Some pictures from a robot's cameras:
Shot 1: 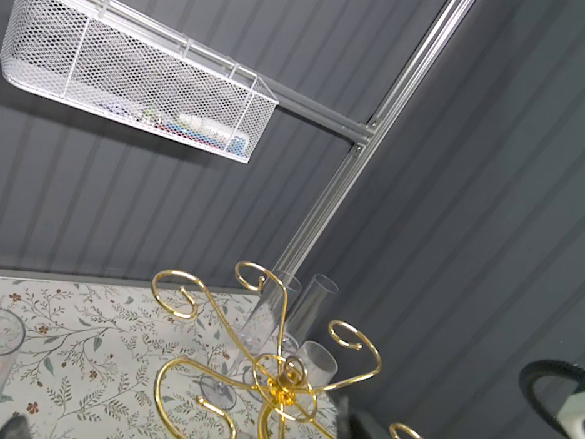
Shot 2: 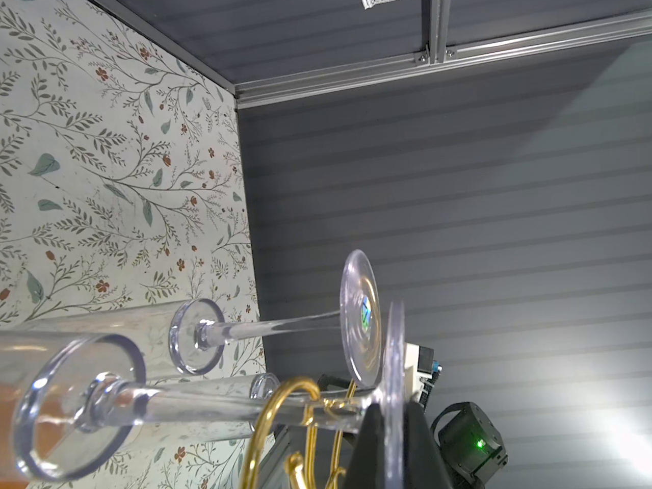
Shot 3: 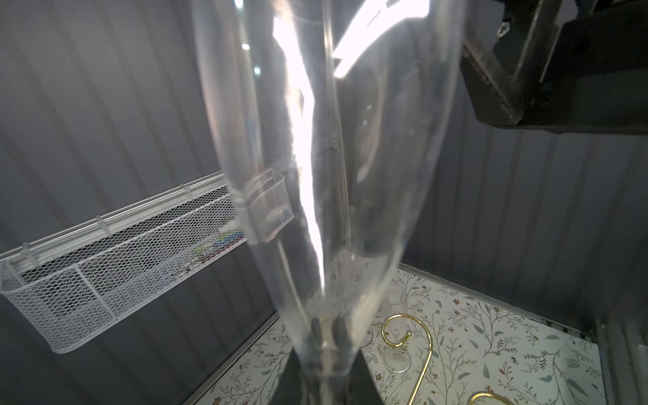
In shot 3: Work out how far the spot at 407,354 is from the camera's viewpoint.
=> 57.0 centimetres.
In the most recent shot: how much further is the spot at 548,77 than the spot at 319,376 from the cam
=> 5.3 centimetres.
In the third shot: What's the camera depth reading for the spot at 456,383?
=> 50.1 centimetres.
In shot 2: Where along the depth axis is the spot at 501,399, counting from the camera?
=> 70.6 centimetres.
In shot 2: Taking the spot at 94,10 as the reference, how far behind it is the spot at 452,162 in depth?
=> 23.2 centimetres.
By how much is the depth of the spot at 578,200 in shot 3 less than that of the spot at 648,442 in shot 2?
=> 13.0 centimetres.
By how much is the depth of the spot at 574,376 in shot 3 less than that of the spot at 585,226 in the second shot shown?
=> 15.8 centimetres.
